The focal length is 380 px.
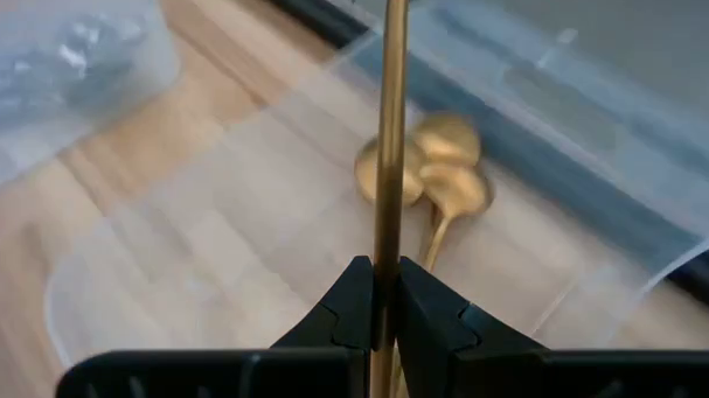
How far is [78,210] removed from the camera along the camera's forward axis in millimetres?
214

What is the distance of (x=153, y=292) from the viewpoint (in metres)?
0.192

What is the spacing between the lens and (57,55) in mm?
262

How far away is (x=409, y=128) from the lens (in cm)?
23.2

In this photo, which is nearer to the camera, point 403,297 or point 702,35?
point 403,297

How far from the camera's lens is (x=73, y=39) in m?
0.270

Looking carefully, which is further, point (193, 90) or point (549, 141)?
point (193, 90)

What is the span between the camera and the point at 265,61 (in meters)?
0.265

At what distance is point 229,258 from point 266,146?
7.2 cm

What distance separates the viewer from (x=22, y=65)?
0.256 meters

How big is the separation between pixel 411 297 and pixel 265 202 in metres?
0.147

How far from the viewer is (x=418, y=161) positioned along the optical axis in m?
0.198

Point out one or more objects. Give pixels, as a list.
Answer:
- gold spoon [389, 133]

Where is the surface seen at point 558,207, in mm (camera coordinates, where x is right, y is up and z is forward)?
(111, -4, 206)

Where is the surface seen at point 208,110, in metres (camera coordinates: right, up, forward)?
(-0.095, 0.057, 0.246)

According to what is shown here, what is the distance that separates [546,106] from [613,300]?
0.120 m

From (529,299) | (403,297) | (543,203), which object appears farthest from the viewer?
(543,203)

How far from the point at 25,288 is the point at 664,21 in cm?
43.6
